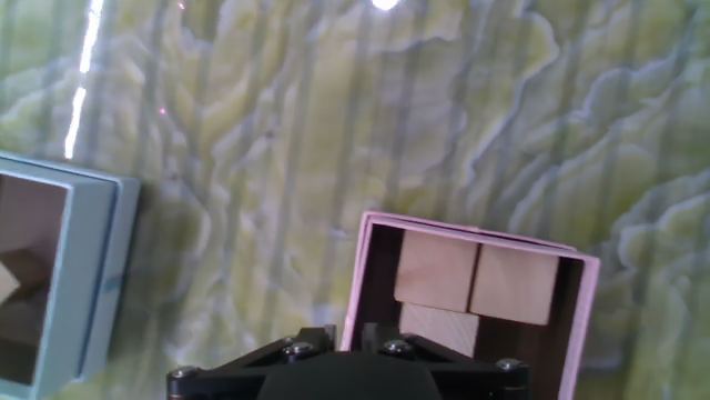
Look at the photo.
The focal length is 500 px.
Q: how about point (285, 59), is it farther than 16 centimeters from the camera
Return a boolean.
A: true
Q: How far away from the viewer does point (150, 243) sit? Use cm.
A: about 39.6 centimeters
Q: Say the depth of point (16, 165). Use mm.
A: about 349 millimeters
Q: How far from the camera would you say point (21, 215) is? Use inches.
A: about 15.6 inches
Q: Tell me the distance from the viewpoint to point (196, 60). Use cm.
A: about 39.0 centimeters
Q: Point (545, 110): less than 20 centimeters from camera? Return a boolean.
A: false
